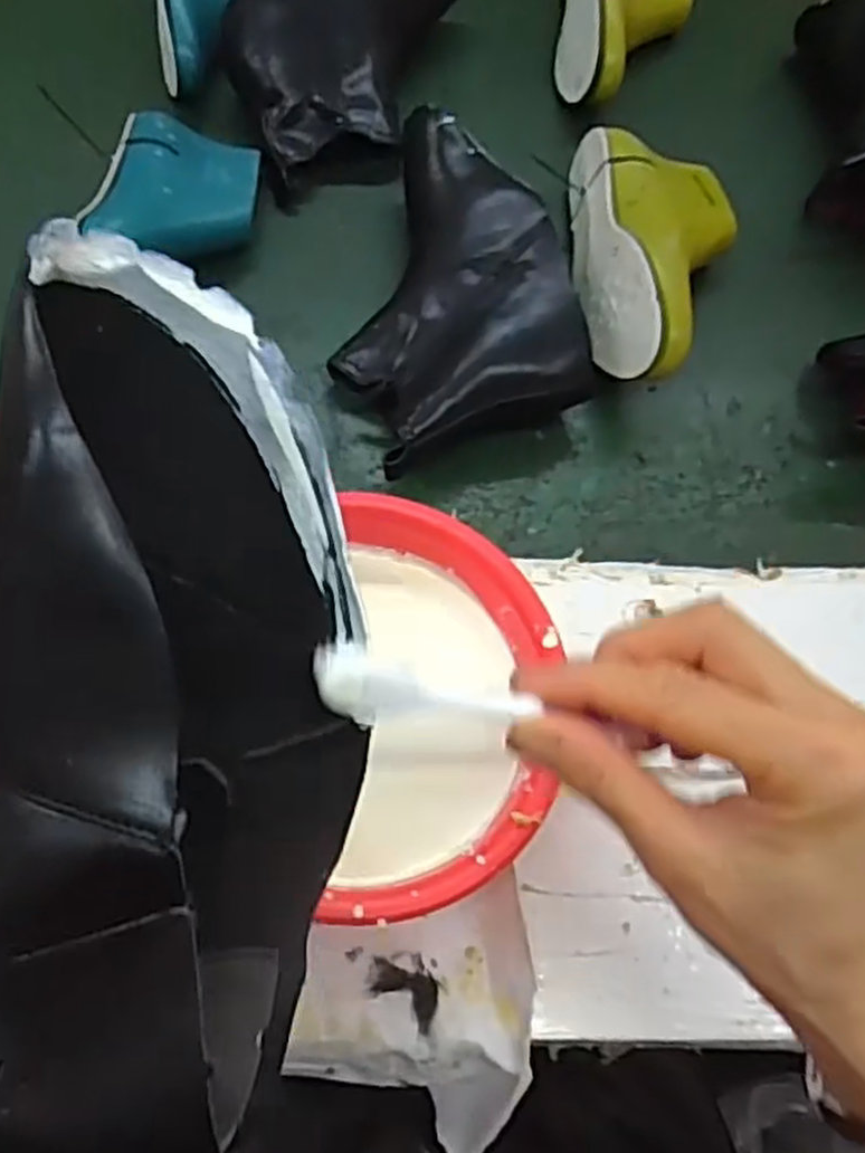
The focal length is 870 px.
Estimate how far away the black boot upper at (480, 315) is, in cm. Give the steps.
Edge pixels: (420, 105), (547, 416)
Real size ≈ 22.6 cm
Apparent size = sqrt((547 - 420)^2 + (416 - 105)^2) = 336 px
Distance from the camera = focal length * real size / apparent size = 870 * 22.6 / 336 = 58.5 cm
